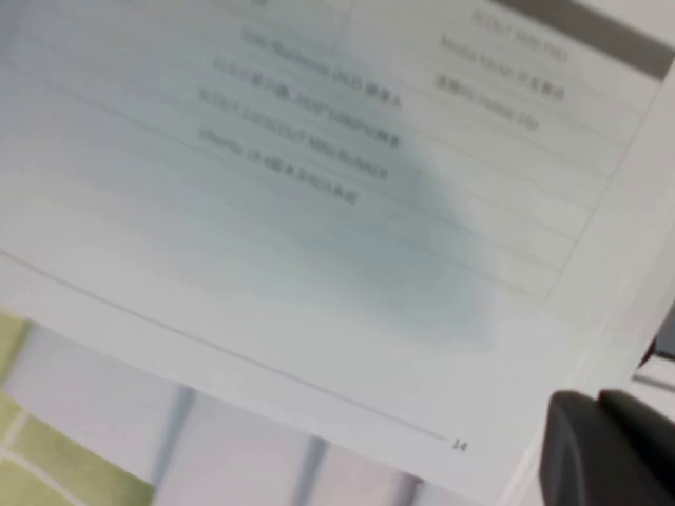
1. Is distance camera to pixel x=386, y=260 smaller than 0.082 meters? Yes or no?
No.
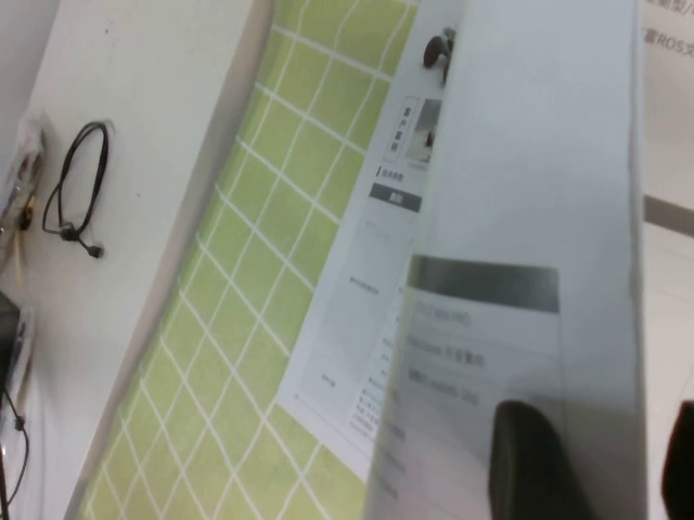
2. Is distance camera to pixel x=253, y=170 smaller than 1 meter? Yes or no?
Yes.
